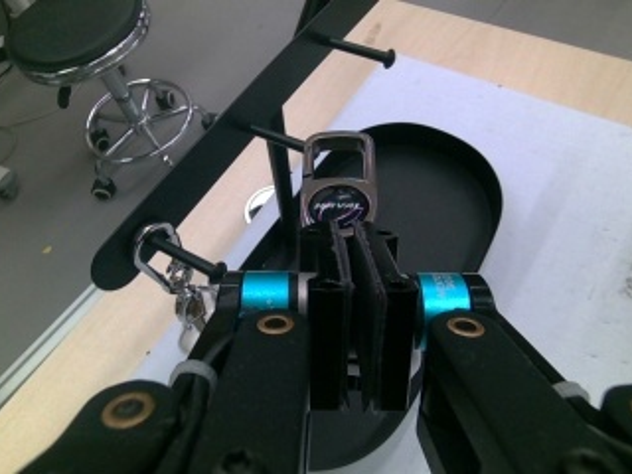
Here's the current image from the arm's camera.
In the actual world, the black stand located at (210, 149) is how far from the spot at (237, 374)? Answer in inches. Leave out the unit.
5.5
How much farther from the camera is the spot at (184, 147) than the spot at (409, 26)? Answer in inches. Leave out the unit.
29.9
From this vantage point, how far off is the black stand located at (210, 149)? Answer in inches. Leave out the unit.
7.2
Would you say the black pegs located at (279, 139) sits under 4 inches away from the camera? (yes/no)
no
Estimate how far the spot at (151, 91) lies from the black pegs located at (279, 139) in the physical scene. Answer in inches. Leave out the unit.
52.1
Distance of the spot at (151, 91) from the lens? Answer in inches. Leave out the unit.
52.5
Let me know the depth of the spot at (237, 374). Answer in inches. Leave out the unit.
2.4
Let me check the distance from the spot at (409, 26) to the spot at (184, 147). Answer in inches. Leave out the unit.
36.2
